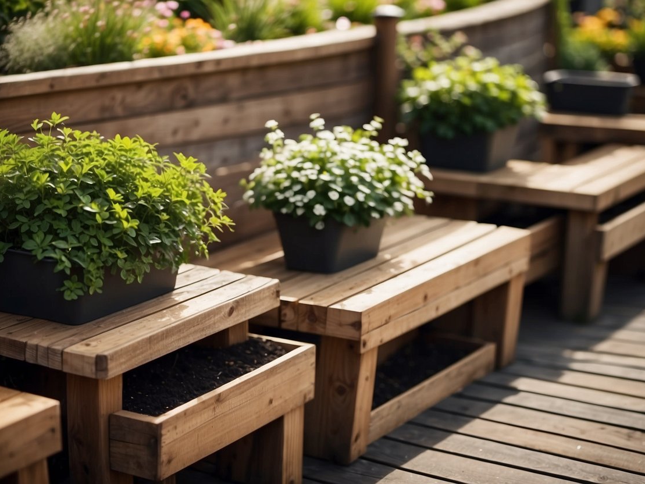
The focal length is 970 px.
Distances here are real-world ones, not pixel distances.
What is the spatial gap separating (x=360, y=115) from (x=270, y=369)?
90.2 inches

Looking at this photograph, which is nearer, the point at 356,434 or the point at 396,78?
the point at 356,434

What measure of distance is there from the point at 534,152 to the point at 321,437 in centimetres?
409

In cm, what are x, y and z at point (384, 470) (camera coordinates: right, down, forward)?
(21, 76, 323)

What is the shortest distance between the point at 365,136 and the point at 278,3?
140 cm

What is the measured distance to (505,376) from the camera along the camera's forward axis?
4.12 meters

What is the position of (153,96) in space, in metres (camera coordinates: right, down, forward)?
(-0.65, -0.56, 3.70)

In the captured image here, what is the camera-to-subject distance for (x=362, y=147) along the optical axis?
141 inches

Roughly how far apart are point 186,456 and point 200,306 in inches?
17.9

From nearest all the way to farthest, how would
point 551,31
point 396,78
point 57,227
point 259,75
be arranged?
1. point 57,227
2. point 259,75
3. point 396,78
4. point 551,31

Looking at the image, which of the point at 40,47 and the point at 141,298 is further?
the point at 40,47

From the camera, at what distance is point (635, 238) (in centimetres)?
503

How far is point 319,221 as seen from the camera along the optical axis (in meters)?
3.40

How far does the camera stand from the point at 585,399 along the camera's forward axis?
3.85 m

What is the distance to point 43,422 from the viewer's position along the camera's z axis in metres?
2.30

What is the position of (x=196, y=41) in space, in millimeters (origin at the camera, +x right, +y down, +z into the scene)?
(-562, -895, 4296)

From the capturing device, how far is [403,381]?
13.0 feet

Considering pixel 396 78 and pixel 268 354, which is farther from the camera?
pixel 396 78

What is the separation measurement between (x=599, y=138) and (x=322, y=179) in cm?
289

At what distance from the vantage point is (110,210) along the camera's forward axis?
2698 millimetres

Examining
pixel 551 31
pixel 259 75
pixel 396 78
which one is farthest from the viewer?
pixel 551 31

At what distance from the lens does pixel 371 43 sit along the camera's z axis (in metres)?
4.84

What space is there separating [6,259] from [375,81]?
8.74ft
